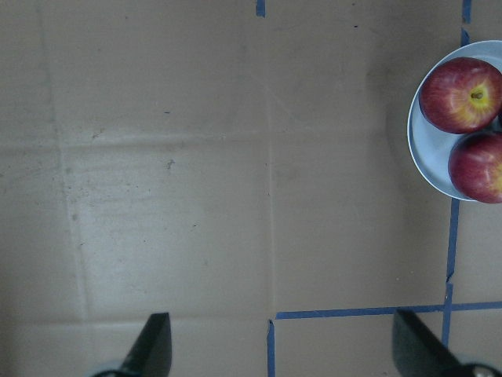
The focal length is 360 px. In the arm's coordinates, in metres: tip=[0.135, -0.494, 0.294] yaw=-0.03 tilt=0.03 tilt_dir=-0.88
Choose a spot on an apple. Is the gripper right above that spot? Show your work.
Apple: pixel (460, 93)
Spot straight below the gripper: (259, 206)
Error right in the picture ≈ 0.202 m
Error up in the picture ≈ 0.122 m
Picture right, in the arm's axes = (cos(yaw), sin(yaw)) = (cos(-0.03), sin(-0.03)) = (1.000, -0.030)
Picture up, in the arm's axes = (-sin(yaw), cos(yaw)) = (0.030, 1.000)
Move = error right · picture right + error up · picture up = 0.202 · (1.000, -0.030) + 0.122 · (0.030, 1.000) = (0.206, 0.116) m
Goal = tip + move = (0.135, -0.494) + (0.206, 0.116) = (0.341, -0.378) m
Distance to move = √(0.206² + 0.116²) = 0.236 m
Lined up (within 0.02 m)? 0.236 ≥ 0.02, so no
